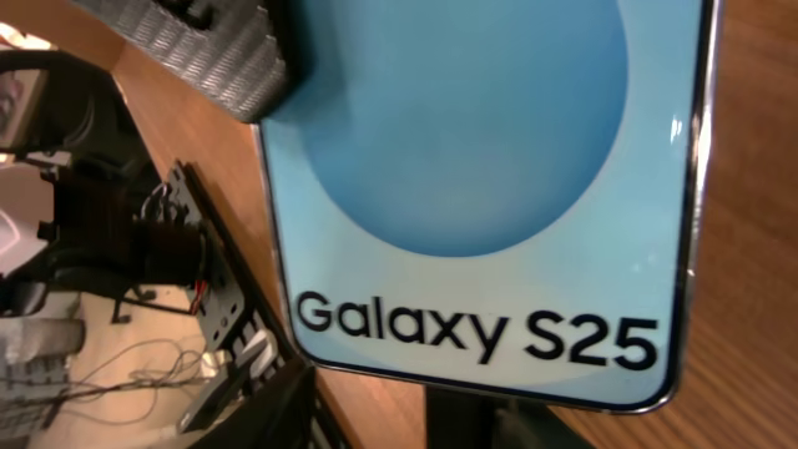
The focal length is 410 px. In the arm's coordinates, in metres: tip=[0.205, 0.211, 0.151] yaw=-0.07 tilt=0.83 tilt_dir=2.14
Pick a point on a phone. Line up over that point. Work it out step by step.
Phone: at (486, 142)
Going straight down, the gripper lands at: (394, 371)
Error right in the image ≈ 0.036 m
Error up in the image ≈ 0.038 m
Image right, in the arm's axes = (cos(yaw), sin(yaw)) = (cos(-0.07), sin(-0.07)) = (0.998, -0.070)
Image up, in the arm's axes = (-sin(yaw), cos(yaw)) = (0.070, 0.998)
Move = error right × image right + error up × image up = 0.036 × (0.998, -0.070) + 0.038 × (0.070, 0.998) = (0.039, 0.035) m
Target = tip + move = (0.205, 0.211) + (0.039, 0.035) = (0.244, 0.246) m
Distance to move = √(0.039² + 0.035²) = 0.052 m
Lined up already (within 0.02 m)? 0.052 ≥ 0.02, so no
